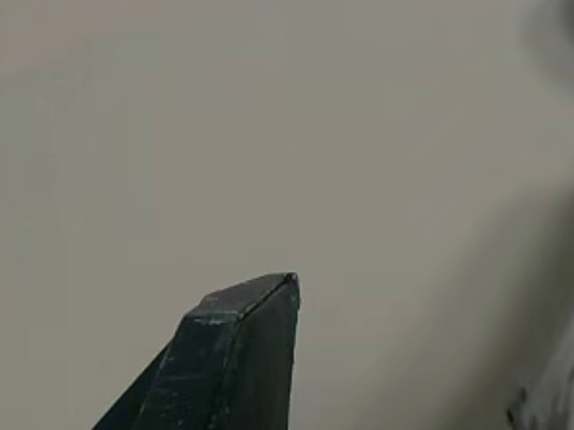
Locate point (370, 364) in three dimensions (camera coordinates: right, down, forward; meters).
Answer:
(0.020, 0.036, 0.184)

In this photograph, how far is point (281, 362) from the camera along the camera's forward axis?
0.301ft

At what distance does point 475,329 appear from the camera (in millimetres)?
187

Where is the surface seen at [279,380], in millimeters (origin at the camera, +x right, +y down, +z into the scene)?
(-1, 19, 90)

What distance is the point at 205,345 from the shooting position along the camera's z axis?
7.6cm

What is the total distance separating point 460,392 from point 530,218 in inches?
2.73

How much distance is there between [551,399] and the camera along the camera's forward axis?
0.364 feet

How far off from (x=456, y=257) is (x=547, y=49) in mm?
136

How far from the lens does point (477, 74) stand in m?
0.295

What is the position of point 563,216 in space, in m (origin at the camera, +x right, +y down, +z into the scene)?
(0.081, 0.001, 0.216)

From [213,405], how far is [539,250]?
0.518ft

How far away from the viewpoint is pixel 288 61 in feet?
1.087

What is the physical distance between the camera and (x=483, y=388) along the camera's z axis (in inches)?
6.71

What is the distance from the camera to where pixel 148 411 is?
2.75 inches

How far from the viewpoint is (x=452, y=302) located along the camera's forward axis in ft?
0.645

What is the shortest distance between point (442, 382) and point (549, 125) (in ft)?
0.397
